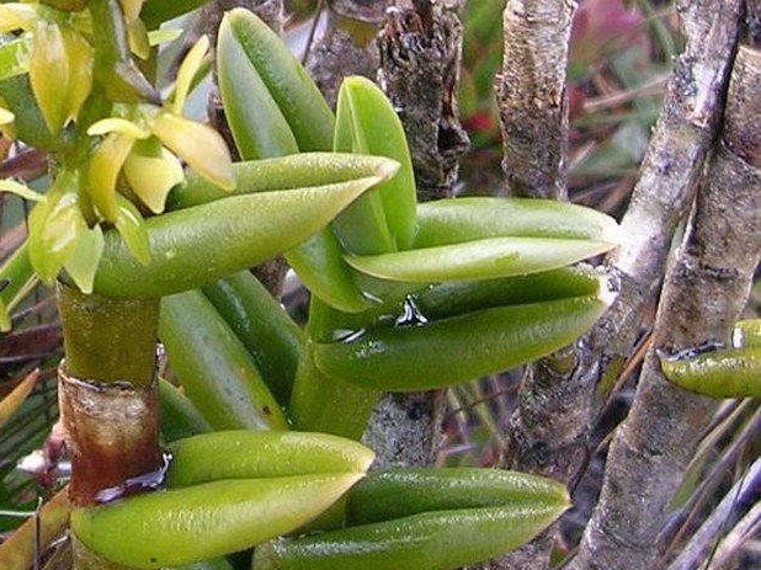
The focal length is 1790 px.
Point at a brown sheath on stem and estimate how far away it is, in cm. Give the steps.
Position in the image: (107, 435)
Opposite edges: (106, 384), (106, 499)
Apparent size = 499 − 384 = 115 px
Real size ≈ 1.4 cm
Depth = focal length × real size / apparent size = 1790 × 1.4 / 115 = 21.8 cm
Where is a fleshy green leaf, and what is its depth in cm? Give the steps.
Position in the image: (411, 545)
Opposite edges: (278, 565), (564, 509)
Apparent size = √((564 − 278)² + (565 − 509)²) = 291 px
Real size ≈ 3.8 cm
Depth = focal length × real size / apparent size = 1790 × 3.8 / 291 = 23.4 cm
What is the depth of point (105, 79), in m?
0.184
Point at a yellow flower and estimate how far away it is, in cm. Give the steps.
Position in the image: (157, 148)
Opposite edges: (92, 200), (206, 54)
Apparent size = √((206 − 92)² + (200 − 54)²) = 185 px
Real size ≈ 1.9 cm
Depth = focal length × real size / apparent size = 1790 × 1.9 / 185 = 18.4 cm
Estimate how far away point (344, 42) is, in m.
0.298
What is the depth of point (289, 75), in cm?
24.1
